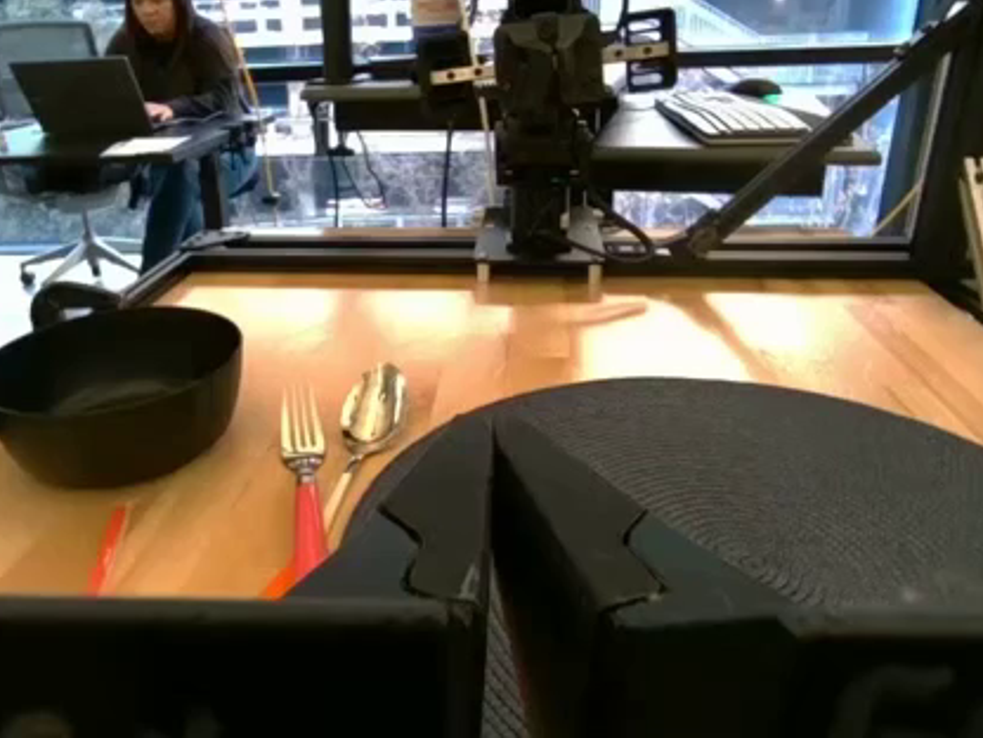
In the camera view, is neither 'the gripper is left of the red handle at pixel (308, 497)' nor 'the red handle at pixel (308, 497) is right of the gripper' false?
no

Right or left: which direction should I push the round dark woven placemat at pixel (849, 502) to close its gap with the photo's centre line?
left

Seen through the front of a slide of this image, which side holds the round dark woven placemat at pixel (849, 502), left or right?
right

